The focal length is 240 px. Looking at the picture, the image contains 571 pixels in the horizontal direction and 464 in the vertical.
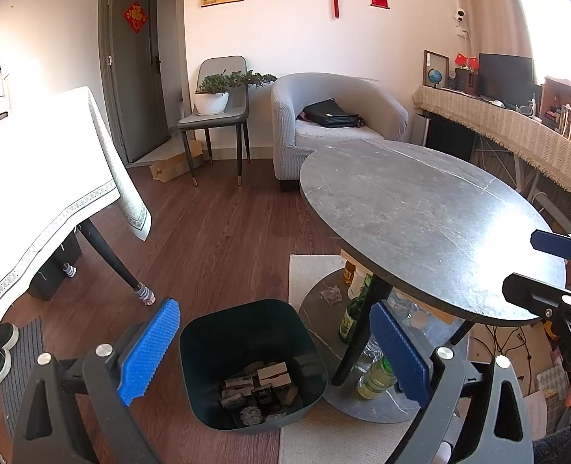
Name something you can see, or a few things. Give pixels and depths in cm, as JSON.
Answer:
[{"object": "crumpled wad", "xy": [331, 294], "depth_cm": 63.6}, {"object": "bin", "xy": [253, 365], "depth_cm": 56.3}]

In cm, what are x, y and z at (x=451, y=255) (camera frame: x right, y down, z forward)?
(16.3, 2.3, 19.7)

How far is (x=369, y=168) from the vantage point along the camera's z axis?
360 millimetres

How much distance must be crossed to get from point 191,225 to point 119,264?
537 millimetres

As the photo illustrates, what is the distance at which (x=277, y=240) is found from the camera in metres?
1.038

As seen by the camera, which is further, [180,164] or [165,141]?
[165,141]

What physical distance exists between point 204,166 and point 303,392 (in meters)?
1.679

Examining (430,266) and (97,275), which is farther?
(97,275)

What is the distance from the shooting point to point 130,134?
1.899m

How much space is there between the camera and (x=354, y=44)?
127.0 cm

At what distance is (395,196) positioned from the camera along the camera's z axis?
288 mm

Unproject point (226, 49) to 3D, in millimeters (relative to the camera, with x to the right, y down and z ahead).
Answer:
(-400, -1297, 1319)

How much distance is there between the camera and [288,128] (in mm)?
1083

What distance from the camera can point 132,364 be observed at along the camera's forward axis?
0.203 feet

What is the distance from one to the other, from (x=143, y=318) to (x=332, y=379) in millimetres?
645

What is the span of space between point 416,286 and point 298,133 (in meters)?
1.087

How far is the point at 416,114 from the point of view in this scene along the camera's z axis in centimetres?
144.0

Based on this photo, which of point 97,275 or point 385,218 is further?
point 97,275
